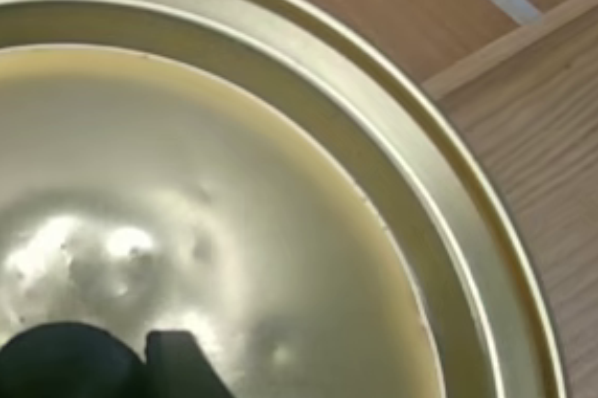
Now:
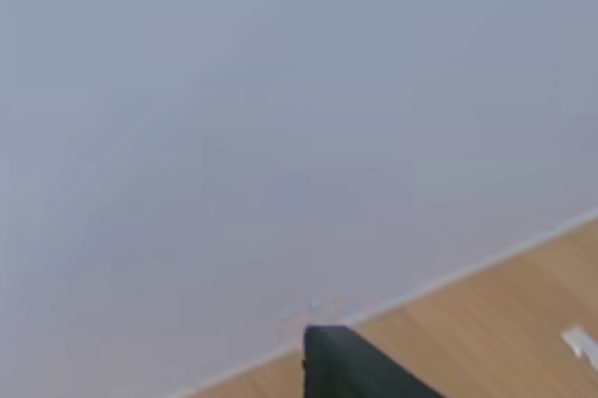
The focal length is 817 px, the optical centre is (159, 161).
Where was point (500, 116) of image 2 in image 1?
out of view
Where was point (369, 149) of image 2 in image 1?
out of view
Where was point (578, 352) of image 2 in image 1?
out of view
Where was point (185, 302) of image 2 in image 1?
out of view
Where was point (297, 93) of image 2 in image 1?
out of view
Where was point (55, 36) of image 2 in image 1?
out of view
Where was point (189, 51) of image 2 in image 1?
out of view
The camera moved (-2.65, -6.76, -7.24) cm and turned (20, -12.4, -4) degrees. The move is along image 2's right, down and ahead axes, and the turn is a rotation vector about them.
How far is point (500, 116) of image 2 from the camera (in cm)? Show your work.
Match in image 1: out of view, so can't triangulate
Depth by eye ≈ 39.1 cm
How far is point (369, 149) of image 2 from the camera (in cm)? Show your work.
Match in image 1: out of view, so can't triangulate
Depth by eye ≈ 37.0 cm
